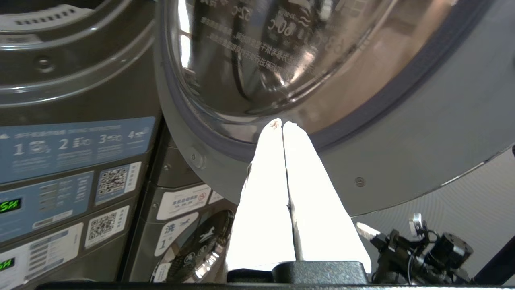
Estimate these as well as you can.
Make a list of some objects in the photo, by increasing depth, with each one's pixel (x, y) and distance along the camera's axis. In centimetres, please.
gray washing machine: [80, 110]; 42.9 cm
gray washing machine: [182, 230]; 90.5 cm

